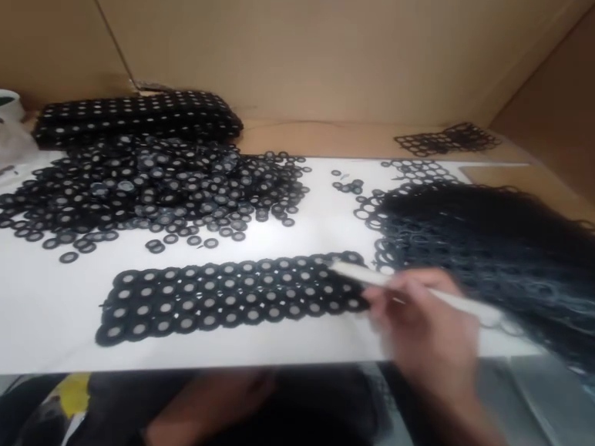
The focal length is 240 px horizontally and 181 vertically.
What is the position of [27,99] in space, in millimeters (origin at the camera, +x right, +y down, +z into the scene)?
(-514, -313, 410)

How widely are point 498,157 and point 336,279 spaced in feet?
1.770

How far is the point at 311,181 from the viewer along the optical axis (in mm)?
426

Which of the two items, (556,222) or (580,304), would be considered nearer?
(580,304)

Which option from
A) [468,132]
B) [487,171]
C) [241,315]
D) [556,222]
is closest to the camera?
[241,315]

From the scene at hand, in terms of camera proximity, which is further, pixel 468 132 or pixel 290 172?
pixel 468 132

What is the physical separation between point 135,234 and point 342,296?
0.933ft

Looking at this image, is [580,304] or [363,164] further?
[363,164]

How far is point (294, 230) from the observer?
0.351 metres

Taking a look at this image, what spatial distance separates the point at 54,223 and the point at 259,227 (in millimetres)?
271

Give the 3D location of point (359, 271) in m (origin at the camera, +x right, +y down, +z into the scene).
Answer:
(0.060, 0.064, 0.250)

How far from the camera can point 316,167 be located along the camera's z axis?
459 mm

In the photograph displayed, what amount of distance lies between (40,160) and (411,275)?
58.6 centimetres

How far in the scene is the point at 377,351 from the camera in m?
0.268

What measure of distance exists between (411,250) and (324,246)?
0.384ft

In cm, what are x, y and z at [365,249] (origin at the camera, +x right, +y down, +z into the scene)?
(9.2, 4.8, 34.8)

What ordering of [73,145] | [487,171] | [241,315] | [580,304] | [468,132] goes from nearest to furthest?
[241,315] → [580,304] → [73,145] → [487,171] → [468,132]

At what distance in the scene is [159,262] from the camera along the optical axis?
11.38 inches

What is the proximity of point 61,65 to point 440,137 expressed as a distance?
0.801m

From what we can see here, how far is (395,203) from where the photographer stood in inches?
16.38

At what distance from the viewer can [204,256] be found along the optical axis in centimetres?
30.3

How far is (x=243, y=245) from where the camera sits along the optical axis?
32.2 centimetres

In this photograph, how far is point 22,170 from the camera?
361 millimetres
